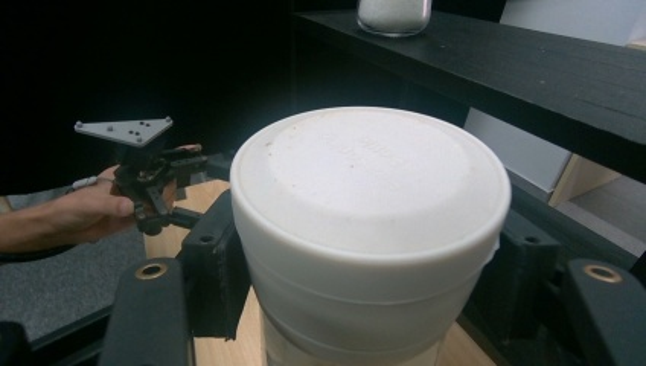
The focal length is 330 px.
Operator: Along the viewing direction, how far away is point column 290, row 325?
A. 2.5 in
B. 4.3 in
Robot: A.
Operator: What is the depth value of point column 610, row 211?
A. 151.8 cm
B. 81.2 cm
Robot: A.
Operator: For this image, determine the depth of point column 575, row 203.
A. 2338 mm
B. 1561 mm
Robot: B.
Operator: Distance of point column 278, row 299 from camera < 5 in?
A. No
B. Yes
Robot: B.
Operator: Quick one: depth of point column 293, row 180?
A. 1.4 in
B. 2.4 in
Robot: B.
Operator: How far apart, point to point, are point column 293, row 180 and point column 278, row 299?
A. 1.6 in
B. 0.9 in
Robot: B.
